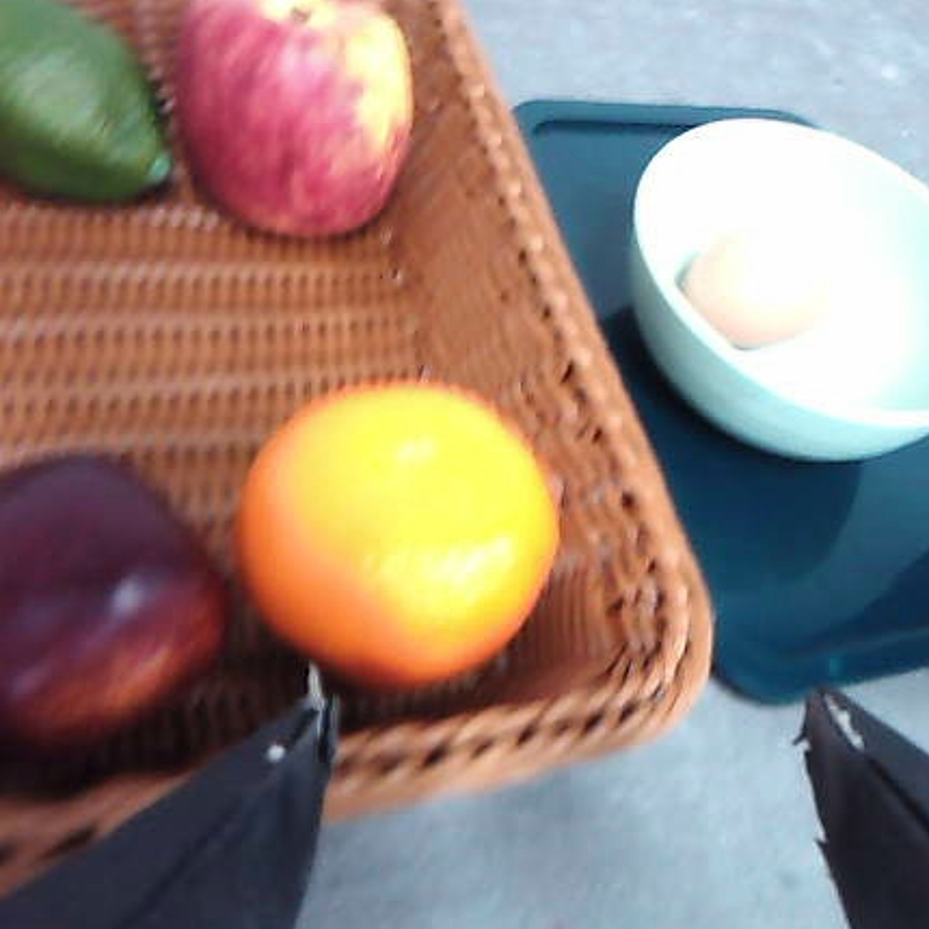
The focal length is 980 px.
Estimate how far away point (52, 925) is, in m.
0.08
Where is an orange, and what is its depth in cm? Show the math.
Position in the image: (396, 523)
Opposite edges: (287, 422), (506, 641)
Span in pixels = √((506 - 287)² + (641 - 422)²) = 310 px
True span ≈ 7.4 cm
Depth = focal length · true span / span in pixels = 980 · 7.4 / 310 = 23.4 cm
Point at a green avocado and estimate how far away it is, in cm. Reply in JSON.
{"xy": [31, 87], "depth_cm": 27.3}
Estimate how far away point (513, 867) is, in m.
0.26
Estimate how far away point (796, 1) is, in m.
0.55
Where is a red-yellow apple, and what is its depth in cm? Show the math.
Position in the image: (290, 87)
Opposite edges: (176, 99), (411, 117)
Span in pixels = √((411 - 176)² + (117 - 99)²) = 236 px
True span ≈ 6.8 cm
Depth = focal length · true span / span in pixels = 980 · 6.8 / 236 = 28.2 cm
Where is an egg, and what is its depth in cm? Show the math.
Position in the image: (761, 290)
Opposite edges: (716, 242), (805, 330)
Span in pixels = √((805 - 716)² + (330 - 242)²) = 125 px
True span ≈ 4.7 cm
Depth = focal length · true span / span in pixels = 980 · 4.7 / 125 = 36.8 cm
